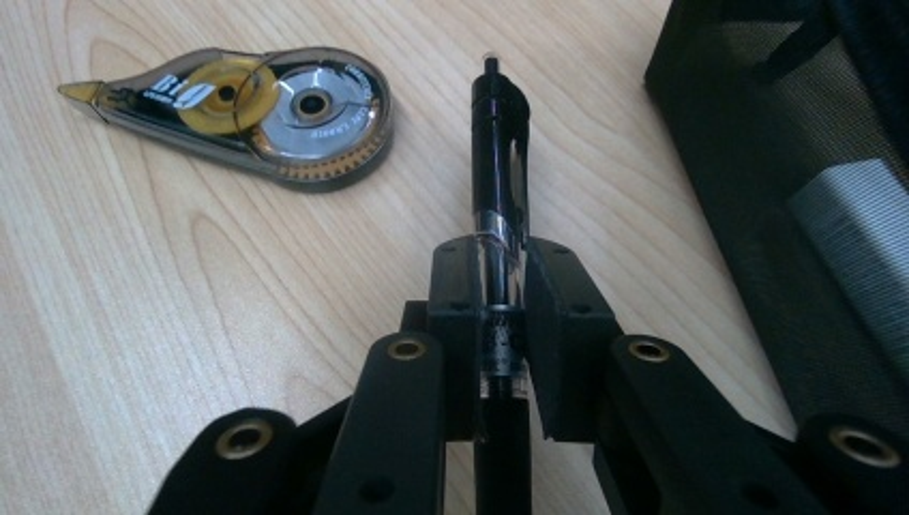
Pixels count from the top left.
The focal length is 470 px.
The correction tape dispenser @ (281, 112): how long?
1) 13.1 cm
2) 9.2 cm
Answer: 2) 9.2 cm
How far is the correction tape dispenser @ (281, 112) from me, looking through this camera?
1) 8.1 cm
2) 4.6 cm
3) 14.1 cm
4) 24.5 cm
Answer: 3) 14.1 cm
